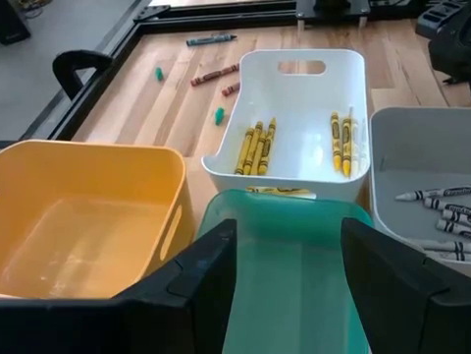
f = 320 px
Q: Quick one: left or right to line the gripper up with the empty orange plastic bin at (66, 226)?
A: left
Q: As seen in the frame, should the white plastic bin at (286, 98) be carried up or down to reach the empty orange plastic bin at (66, 226)?
A: down
Q: For a robot that picked up the empty orange plastic bin at (66, 226), which way would it carry it to reach the white plastic bin at (286, 98), left or right in the frame?
A: right
